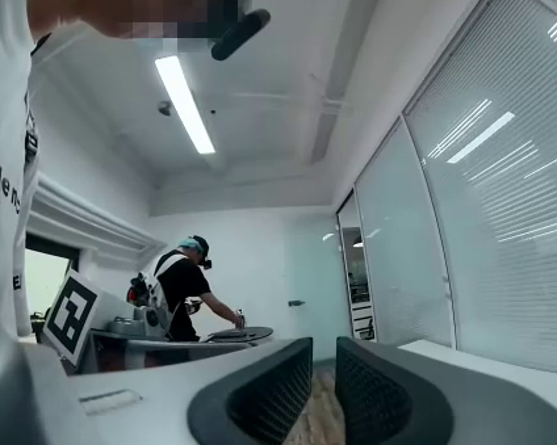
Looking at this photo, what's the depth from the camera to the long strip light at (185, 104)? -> Approx. 6.0 feet
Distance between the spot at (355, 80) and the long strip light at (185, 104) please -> Approx. 6.5 feet
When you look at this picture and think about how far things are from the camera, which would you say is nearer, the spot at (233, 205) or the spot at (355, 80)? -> The spot at (355, 80)
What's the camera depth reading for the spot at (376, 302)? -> Approx. 5.9 feet
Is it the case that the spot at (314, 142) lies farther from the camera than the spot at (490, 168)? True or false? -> True
